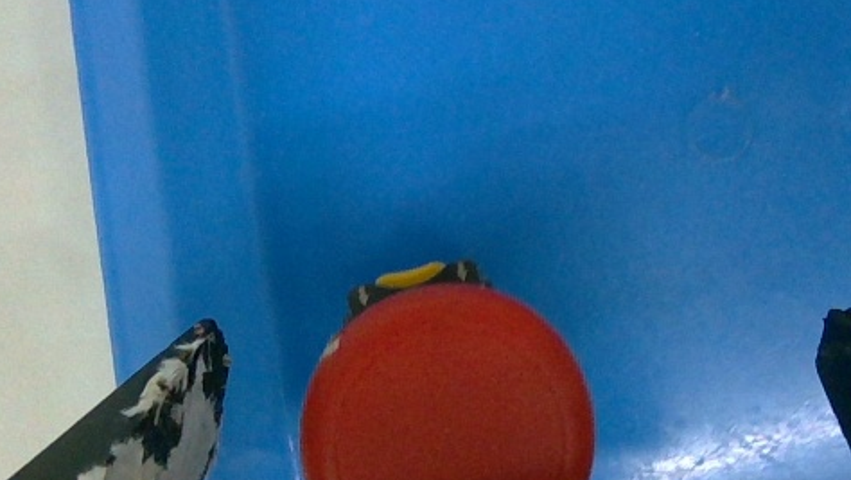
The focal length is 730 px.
> From the fingertips, how far forward (along the gripper axis) is the shallow blue tray seen at (469, 0)? A rough figure will do.
10 cm in the pointing direction.
> Tell me the sideways offset of the red button seen at (447, 437) relative to the end effector. A rough figure will do.
It comes to 1 cm left.
> How far does the red button seen at (447, 437) lie from the point of view of this shot? A rough figure will do.
Estimated at 9 cm.
